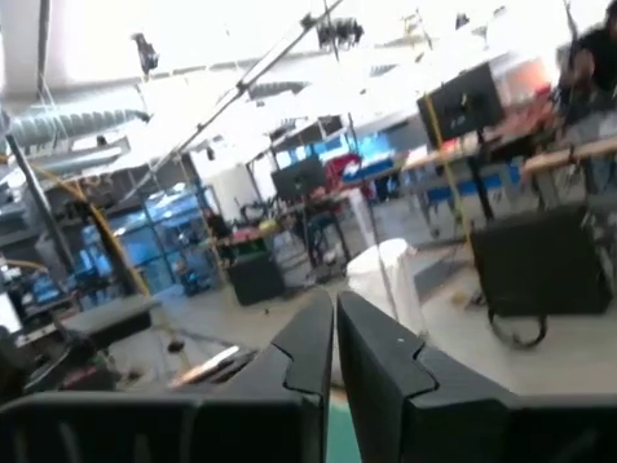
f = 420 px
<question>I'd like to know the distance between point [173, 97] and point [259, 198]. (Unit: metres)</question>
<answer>approx. 1.662 metres</answer>
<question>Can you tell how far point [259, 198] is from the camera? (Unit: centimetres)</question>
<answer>approx. 563.0 centimetres</answer>
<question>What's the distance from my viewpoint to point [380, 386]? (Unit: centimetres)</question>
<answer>approx. 7.4 centimetres</answer>
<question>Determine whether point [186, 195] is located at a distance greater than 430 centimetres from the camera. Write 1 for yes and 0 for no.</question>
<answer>1</answer>
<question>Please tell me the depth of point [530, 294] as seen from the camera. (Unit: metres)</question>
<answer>approx. 2.377 metres</answer>
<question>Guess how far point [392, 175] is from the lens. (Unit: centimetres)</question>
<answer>approx. 509.7 centimetres</answer>
